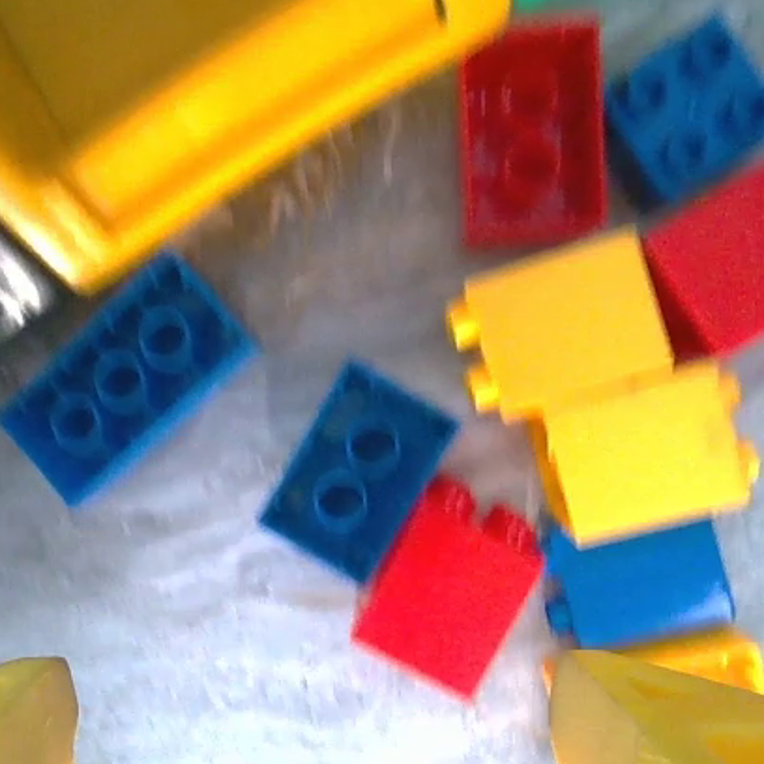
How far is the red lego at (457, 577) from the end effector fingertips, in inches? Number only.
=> 3.3
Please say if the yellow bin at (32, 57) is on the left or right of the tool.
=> left
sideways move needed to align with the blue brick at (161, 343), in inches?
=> left by 1.5
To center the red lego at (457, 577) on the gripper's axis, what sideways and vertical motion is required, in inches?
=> right by 1.4, down by 1.4
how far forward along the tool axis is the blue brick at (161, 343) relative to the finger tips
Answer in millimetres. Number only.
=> 109
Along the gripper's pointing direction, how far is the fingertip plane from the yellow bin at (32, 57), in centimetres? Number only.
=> 15.6
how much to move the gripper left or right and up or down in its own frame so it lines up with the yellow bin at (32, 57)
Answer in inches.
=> left by 3.0, up by 3.0
